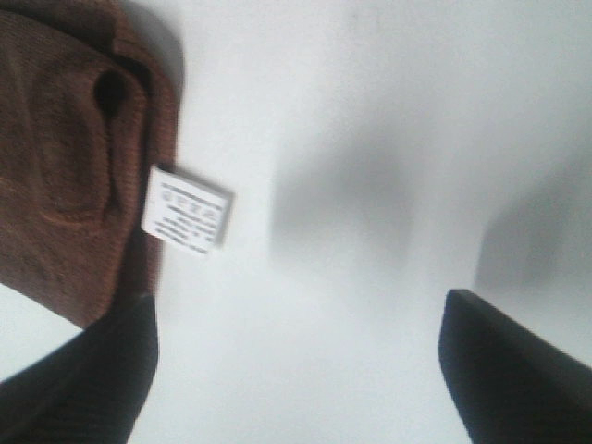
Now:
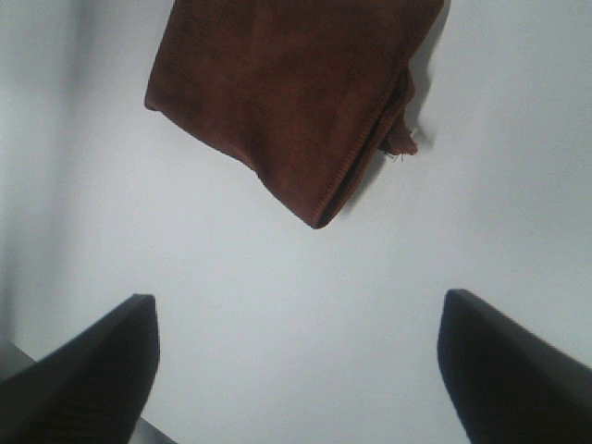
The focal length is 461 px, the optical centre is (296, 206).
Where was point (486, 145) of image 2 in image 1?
[211, 193]
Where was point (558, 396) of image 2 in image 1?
on the gripper
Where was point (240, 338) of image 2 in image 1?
out of view
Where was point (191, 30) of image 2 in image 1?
out of view
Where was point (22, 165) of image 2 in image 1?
out of view
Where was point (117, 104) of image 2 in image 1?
out of view
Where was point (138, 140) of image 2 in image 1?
out of view
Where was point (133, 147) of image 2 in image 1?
out of view
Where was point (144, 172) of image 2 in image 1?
out of view
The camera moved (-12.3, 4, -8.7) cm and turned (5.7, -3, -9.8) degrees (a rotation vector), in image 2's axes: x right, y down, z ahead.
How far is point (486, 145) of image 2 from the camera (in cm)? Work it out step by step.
Match in image 1: (211, 193)
Lens distortion: small
Corrected for the turn = (211, 193) rotated by (-5.7, 3, 9.8) degrees = (235, 226)
Disparity in x = 235 - 486 = -251 px
Pixels from centre = 235 - 296 = -61 px
Depth = (focal length * move right - pixels from centre * move ahead) / disparity = (461 * (-12.3) - (-61) * (-8.7)) / (-251) = (-5670.3 - 530.7) / (-251) = -6201 / (-251) = 24.7 cm
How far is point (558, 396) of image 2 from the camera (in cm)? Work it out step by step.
Match in image 1: it moves with the camera, so can't triangulate
Estimated depth ~ 7.2 cm
